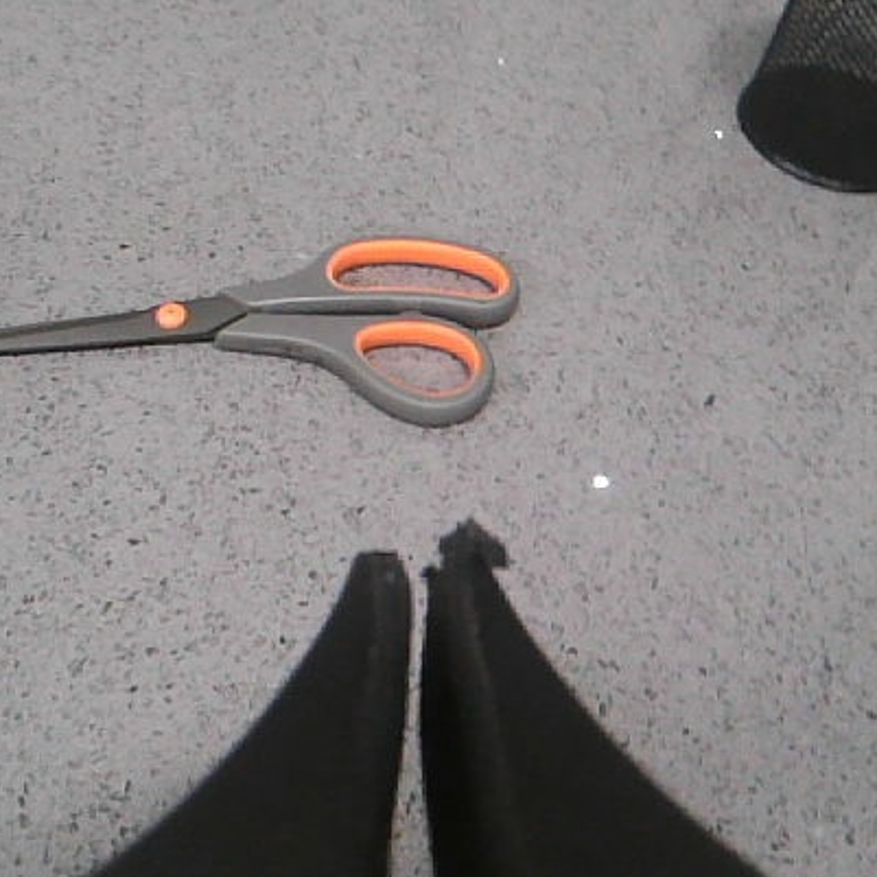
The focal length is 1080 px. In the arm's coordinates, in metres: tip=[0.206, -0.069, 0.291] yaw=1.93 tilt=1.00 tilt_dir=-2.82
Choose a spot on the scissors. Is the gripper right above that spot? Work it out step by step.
Scissors: pixel (326, 322)
Spot straight below the gripper: below the picture
Offset right in the picture ≈ -0.016 m
Offset up in the picture ≈ 0.176 m
Picture right, in the arm's axes = (cos(yaw), sin(yaw)) = (cos(1.93), sin(1.93)) = (-0.352, 0.936)
Picture up, in the arm's axes = (-sin(yaw), cos(yaw)) = (-0.936, -0.352)
Move = offset right × picture right + offset up × picture up = -0.016 × (-0.352, 0.936) + 0.176 × (-0.936, -0.352) = (-0.159, -0.077) m
Goal = tip + move = (0.206, -0.069) + (-0.159, -0.077) = (0.047, -0.146) m
Length of the move = √((-0.159)² + (-0.077)²) = 0.177 m
Lined up (within 0.02 m)? 0.177 ≥ 0.02, so no
